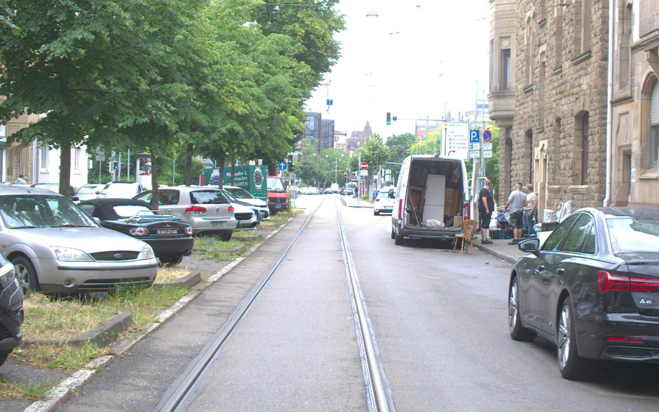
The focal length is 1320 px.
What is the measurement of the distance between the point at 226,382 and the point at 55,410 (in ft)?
7.01

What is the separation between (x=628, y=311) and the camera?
395 inches

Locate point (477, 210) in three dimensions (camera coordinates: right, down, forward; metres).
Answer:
(4.05, 0.11, 36.18)

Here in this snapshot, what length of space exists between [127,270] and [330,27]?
4715cm

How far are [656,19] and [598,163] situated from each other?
10.1 metres

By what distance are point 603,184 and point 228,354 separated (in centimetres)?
2252

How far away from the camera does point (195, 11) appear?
21.3m

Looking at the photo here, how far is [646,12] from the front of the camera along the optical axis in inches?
1168

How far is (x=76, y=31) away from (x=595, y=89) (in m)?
18.5

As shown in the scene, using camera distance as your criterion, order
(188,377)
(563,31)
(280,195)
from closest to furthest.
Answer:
1. (188,377)
2. (563,31)
3. (280,195)

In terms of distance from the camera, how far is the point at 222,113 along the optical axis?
122 ft

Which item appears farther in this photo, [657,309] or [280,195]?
[280,195]

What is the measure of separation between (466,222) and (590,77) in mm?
5271

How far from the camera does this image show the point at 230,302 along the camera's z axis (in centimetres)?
1749

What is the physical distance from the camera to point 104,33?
760 inches

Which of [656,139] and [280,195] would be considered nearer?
[656,139]

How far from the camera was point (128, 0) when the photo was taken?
19.4 meters

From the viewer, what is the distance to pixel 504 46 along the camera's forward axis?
51.1 metres

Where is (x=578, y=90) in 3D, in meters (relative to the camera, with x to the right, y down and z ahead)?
(6.97, -3.21, 37.05)

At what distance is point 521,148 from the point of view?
51818 millimetres

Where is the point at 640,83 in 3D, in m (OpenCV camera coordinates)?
(7.31, -2.85, 31.06)

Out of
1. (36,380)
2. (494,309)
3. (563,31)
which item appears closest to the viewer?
(36,380)

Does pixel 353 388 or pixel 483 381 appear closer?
pixel 353 388
